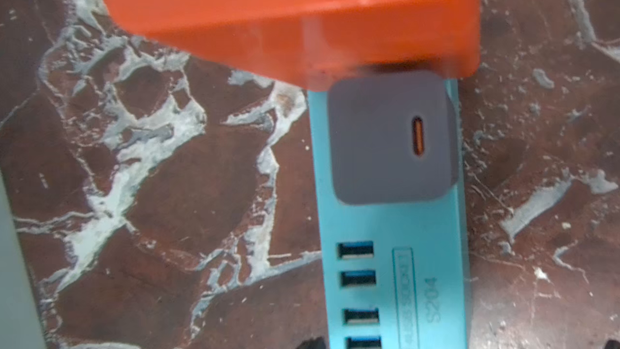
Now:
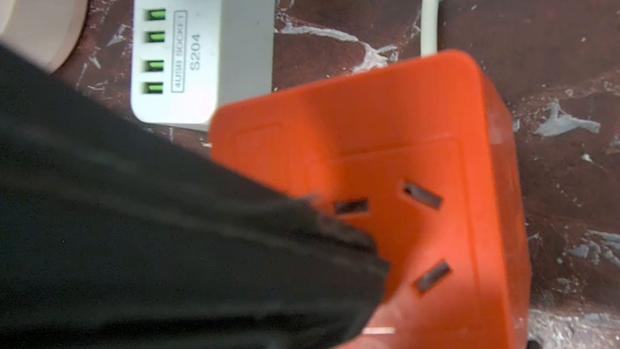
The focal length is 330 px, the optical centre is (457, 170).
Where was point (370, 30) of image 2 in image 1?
[150, 338]
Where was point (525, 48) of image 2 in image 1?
[301, 330]
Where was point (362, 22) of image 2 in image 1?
[139, 330]
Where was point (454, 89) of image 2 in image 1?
moved
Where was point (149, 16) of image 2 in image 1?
out of view
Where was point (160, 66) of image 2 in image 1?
out of view
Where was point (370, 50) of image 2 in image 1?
out of view
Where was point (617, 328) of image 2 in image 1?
out of view
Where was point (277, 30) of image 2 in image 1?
out of view
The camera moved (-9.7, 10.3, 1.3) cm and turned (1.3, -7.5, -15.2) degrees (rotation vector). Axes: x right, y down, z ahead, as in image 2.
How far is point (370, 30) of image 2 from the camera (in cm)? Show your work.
Same point in image 1: (150, 338)
Lens distortion: small, but non-square pixels can throw off triangulation
Estimated depth ≈ 16.1 cm
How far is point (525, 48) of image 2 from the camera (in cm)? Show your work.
Same point in image 1: (301, 330)
Lens distortion: small, but non-square pixels can throw off triangulation
Estimated depth ≈ 14.5 cm
